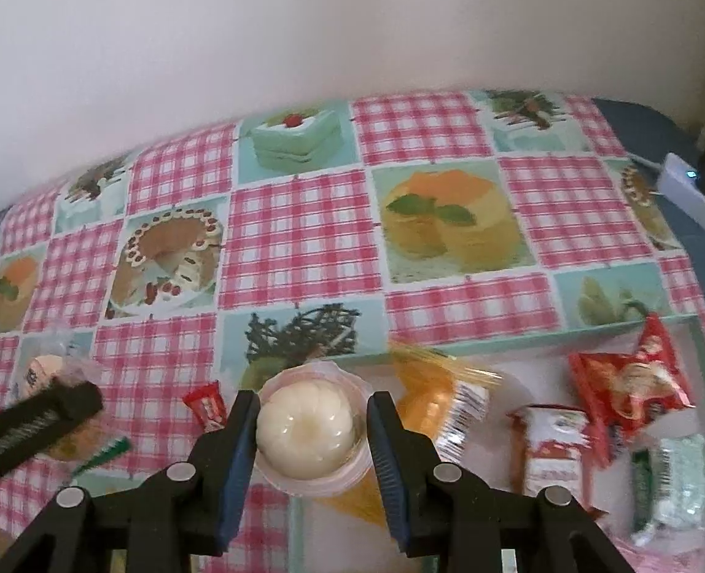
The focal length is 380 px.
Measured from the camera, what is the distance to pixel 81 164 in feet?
1.293

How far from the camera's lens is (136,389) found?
23.9 cm

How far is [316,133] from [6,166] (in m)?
0.477

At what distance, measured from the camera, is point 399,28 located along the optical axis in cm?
31.6

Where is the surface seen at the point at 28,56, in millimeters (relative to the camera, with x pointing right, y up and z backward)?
(-365, 281, -254)

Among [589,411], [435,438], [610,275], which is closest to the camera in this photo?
[435,438]

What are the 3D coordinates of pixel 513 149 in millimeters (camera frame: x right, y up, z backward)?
(153, 128, -316)

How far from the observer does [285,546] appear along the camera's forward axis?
17.8 cm

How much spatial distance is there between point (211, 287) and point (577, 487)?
279 millimetres

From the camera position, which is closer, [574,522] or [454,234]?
[574,522]

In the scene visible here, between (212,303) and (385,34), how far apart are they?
309mm

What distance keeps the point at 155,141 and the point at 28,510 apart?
42.0cm

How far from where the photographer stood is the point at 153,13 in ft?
0.879

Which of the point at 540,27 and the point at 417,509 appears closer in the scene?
the point at 417,509

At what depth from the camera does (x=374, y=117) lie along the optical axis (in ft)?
1.117

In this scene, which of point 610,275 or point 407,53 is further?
point 407,53

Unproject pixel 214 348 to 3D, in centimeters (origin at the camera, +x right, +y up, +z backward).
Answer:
(-9.7, -4.4, -25.1)

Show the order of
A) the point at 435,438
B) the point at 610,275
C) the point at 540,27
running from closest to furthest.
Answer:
the point at 435,438 → the point at 610,275 → the point at 540,27

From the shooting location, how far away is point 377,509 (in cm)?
15.4

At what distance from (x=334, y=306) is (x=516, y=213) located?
167mm

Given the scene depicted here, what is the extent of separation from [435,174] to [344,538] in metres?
0.279

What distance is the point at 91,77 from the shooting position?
0.306 meters

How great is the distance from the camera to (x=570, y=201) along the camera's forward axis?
0.287 m
